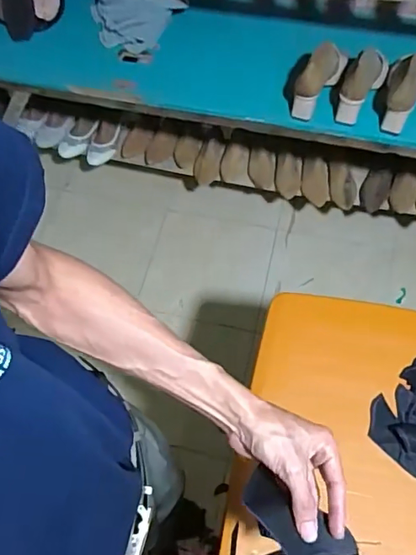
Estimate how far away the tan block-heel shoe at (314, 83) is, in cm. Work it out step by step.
Edges: (336, 46), (293, 118)
Physical size across the view ≈ 18.8 cm
Size in the image = sqrt((336 - 293)^2 + (118 - 46)^2) = 84 px
Focal length ≈ 490 px
Depth = focal length * physical size / size in the image = 490 * 18.8 / 84 = 109.7 cm
